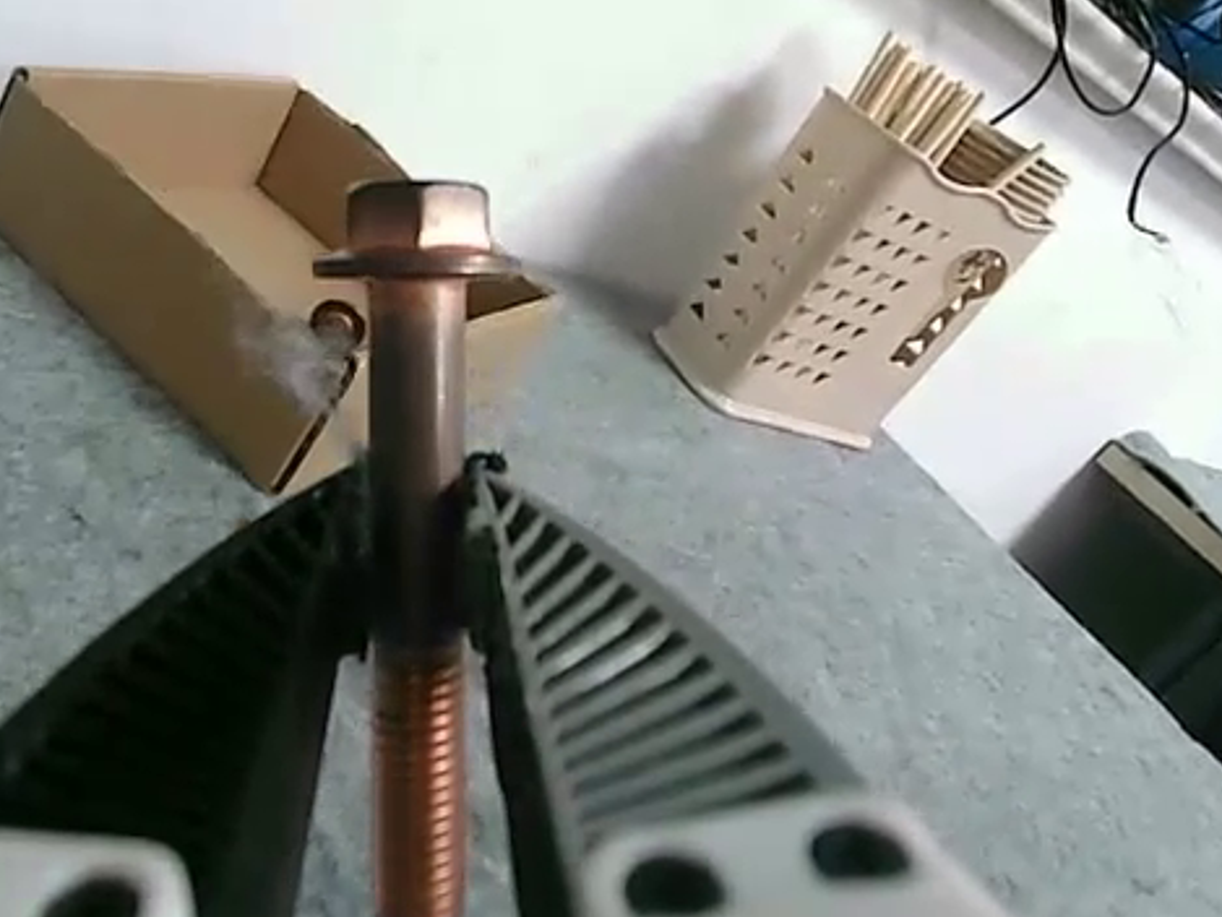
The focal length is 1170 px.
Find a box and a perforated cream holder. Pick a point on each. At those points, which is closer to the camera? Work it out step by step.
Box: at (194, 277), depth ≈ 35.0 cm
Perforated cream holder: at (861, 261), depth ≈ 55.6 cm
Compare the depths: 35.0 < 55.6
Closer to the camera: box
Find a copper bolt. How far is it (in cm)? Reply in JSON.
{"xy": [420, 238], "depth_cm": 11.3}
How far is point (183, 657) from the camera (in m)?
0.098
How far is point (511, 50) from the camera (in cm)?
55.3
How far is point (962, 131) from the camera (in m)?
0.574
